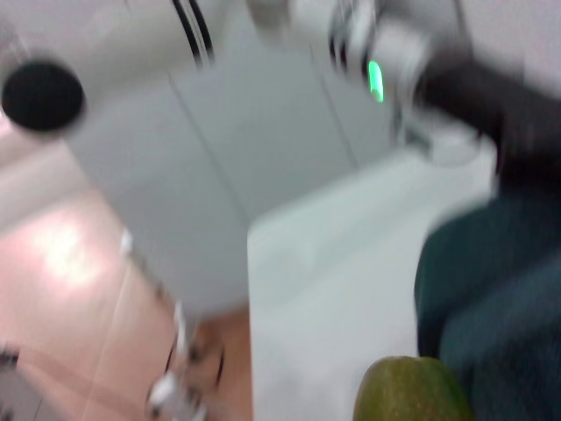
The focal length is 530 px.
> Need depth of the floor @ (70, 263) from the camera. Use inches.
106.9 in
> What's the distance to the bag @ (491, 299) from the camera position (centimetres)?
26.1 cm
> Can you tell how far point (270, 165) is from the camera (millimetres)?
1435 mm
